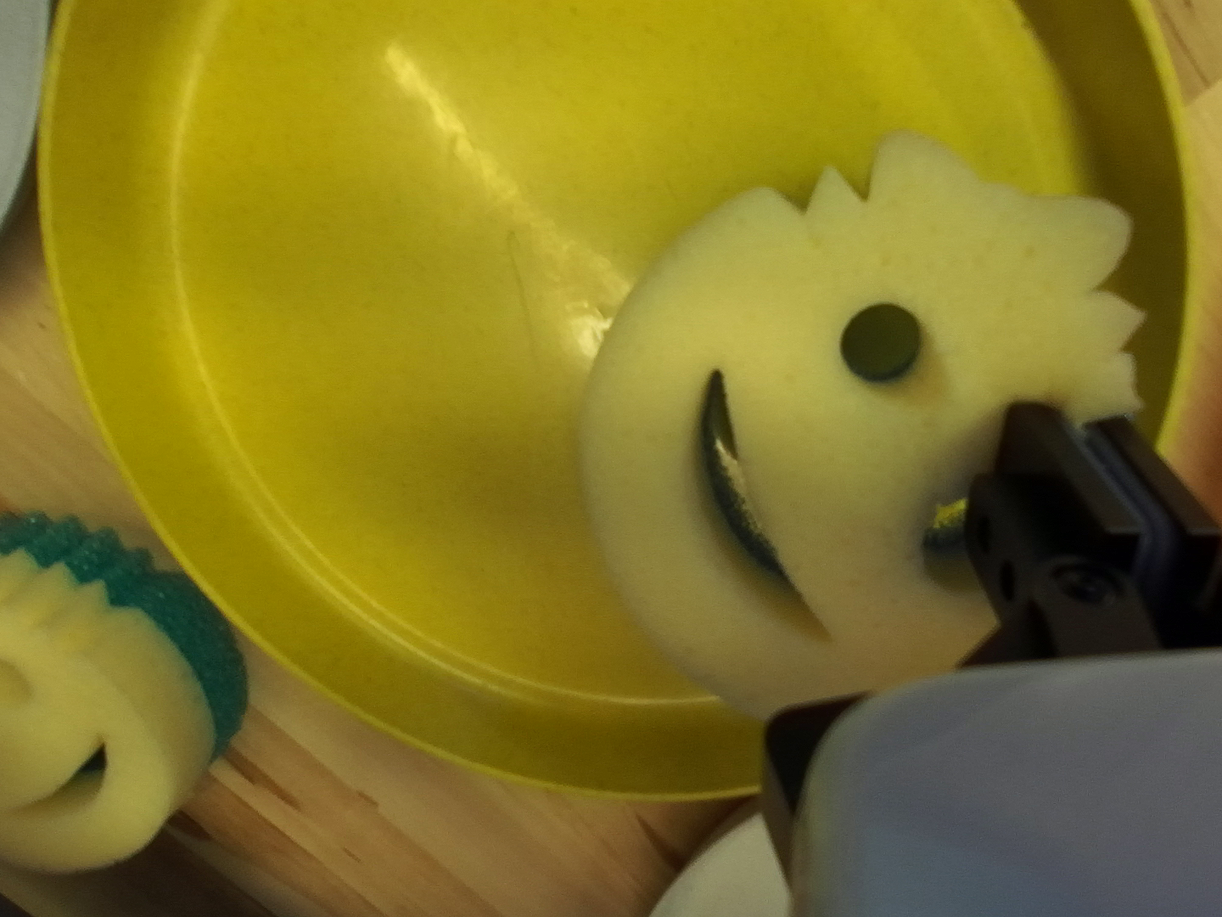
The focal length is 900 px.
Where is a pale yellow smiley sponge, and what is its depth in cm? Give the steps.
Position in the image: (838, 329)
Edge pixels: (677, 664), (993, 183)
Span in pixels = sqrt((993 - 677)**2 + (664 - 183)**2) = 576 px
Physical span ~ 10.3 cm
Depth = focal length * physical span / span in pixels = 900 * 10.3 / 576 = 16.1 cm
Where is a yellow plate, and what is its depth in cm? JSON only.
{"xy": [373, 186], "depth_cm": 21.2}
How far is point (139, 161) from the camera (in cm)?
20.9
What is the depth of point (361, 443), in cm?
23.9
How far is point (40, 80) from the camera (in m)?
0.188
